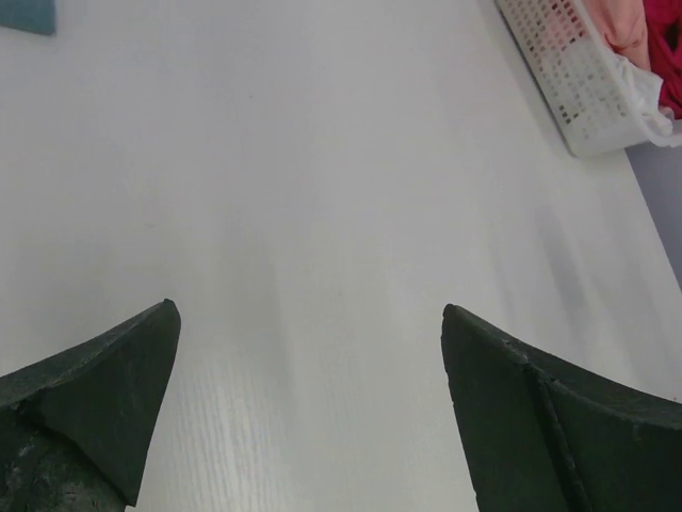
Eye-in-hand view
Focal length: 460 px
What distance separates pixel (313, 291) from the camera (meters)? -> 0.363
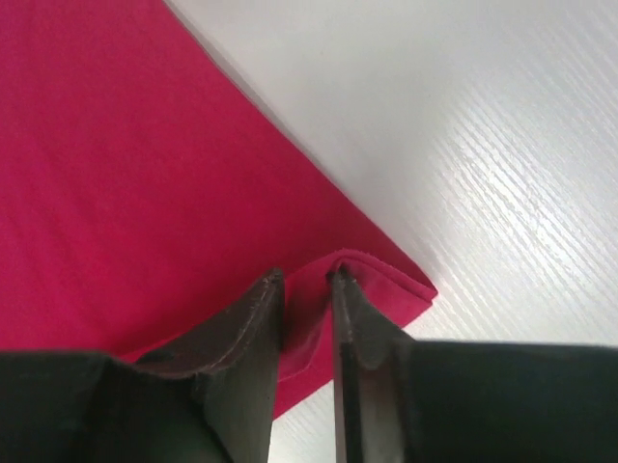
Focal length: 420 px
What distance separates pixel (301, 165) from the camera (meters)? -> 0.202
